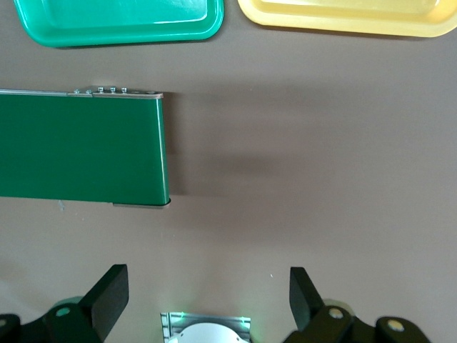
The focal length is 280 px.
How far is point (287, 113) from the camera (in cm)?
39.7
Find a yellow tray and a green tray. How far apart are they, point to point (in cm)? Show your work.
Yellow tray: at (419, 18), depth ≈ 32.9 cm
Green tray: at (54, 23), depth ≈ 36.1 cm
Gap across the image ≈ 45.9 cm
Depth gap = 36.1 − 32.9 = 3.2 cm
Total distance = √(gap across the image² + depth gap²) = √(45.9² + 3.2²) = 46.0 cm
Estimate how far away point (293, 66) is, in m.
0.37
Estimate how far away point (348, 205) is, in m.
0.46
